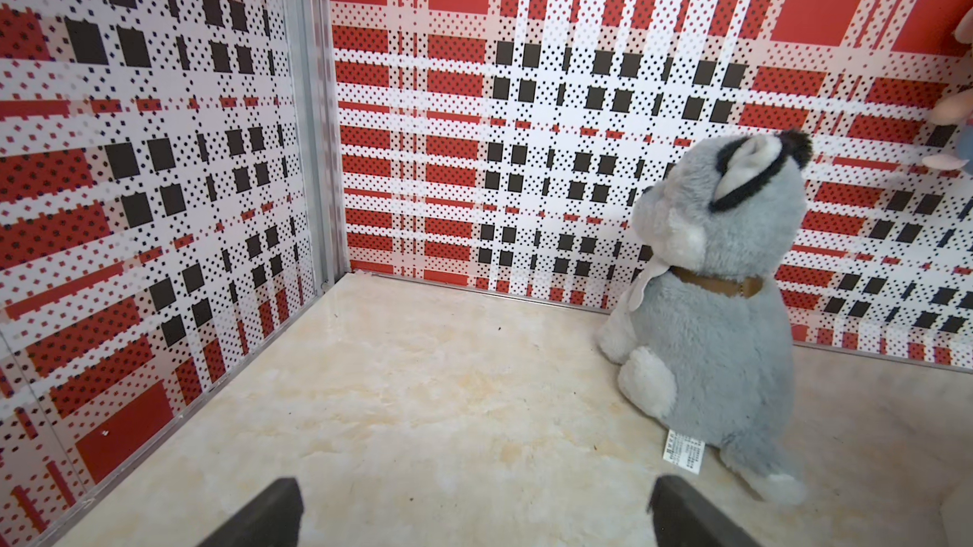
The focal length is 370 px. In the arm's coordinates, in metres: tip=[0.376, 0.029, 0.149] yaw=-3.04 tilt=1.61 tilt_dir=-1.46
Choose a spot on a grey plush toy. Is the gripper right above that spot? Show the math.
Grey plush toy: pixel (694, 334)
Going straight down, the gripper lands: below the picture
Offset right in the picture ≈ 0.178 m
Offset up in the picture ≈ 0.185 m
Picture right, in the arm's axes = (cos(yaw), sin(yaw)) = (cos(-3.04), sin(-3.04)) = (-0.995, -0.101)
Picture up, in the arm's axes = (-sin(yaw), cos(yaw)) = (0.101, -0.995)
Move = offset right · picture right + offset up · picture up = 0.178 · (-0.995, -0.101) + 0.185 · (0.101, -0.995) = (-0.158, -0.202) m
New position = tip + move = (0.376, 0.029) + (-0.158, -0.202) = (0.218, -0.173) m
Length of the move = √((-0.158)² + (-0.202)²) = 0.256 m
Lined up (within 0.02 m)? 0.256 ≥ 0.02, so no
